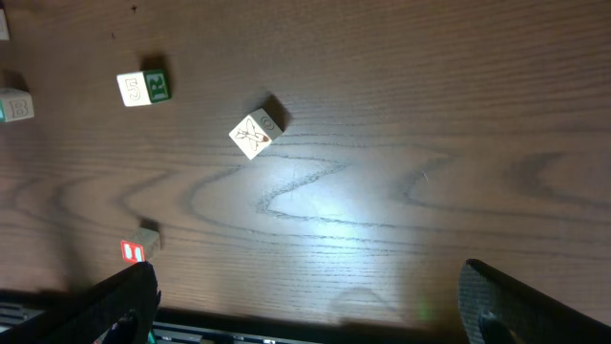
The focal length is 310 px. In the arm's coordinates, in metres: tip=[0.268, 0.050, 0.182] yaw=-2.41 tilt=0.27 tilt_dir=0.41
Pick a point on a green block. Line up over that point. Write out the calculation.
Green block: pixel (156, 77)
Where the gripper would land: (359, 137)
Offset right in the image ~ -0.192 m
Offset up in the image ~ 0.048 m
Image right, in the arm's axes = (cos(yaw), sin(yaw)) = (cos(-2.41), sin(-2.41)) = (-0.744, -0.668)
Image up, in the arm's axes = (-sin(yaw), cos(yaw)) = (0.668, -0.744)
Move = offset right * image right + offset up * image up = -0.192 * (-0.744, -0.668) + 0.048 * (0.668, -0.744) = (0.175, 0.093) m
New position = tip + move = (0.268, 0.050) + (0.175, 0.093) = (0.443, 0.143) m
Distance to move = sqrt(0.175**2 + 0.093**2) = 0.198 m
Lined up to begin with (within 0.02 m)? 0.198 >= 0.02, so no
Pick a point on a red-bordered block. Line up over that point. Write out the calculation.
Red-bordered block: pixel (132, 249)
Where the gripper would land: (359, 137)
Offset right in the image ~ -0.252 m
Offset up in the image ~ -0.145 m
Image right, in the arm's axes = (cos(yaw), sin(yaw)) = (cos(-2.41), sin(-2.41)) = (-0.744, -0.668)
Image up, in the arm's axes = (-sin(yaw), cos(yaw)) = (0.668, -0.744)
Move = offset right * image right + offset up * image up = -0.252 * (-0.744, -0.668) + (-0.145) * (0.668, -0.744) = (0.091, 0.276) m
New position = tip + move = (0.268, 0.050) + (0.091, 0.276) = (0.359, 0.326) m
Distance to move = sqrt(0.091**2 + 0.276**2) = 0.291 m
Lined up to begin with (within 0.02 m)? 0.291 >= 0.02, so no
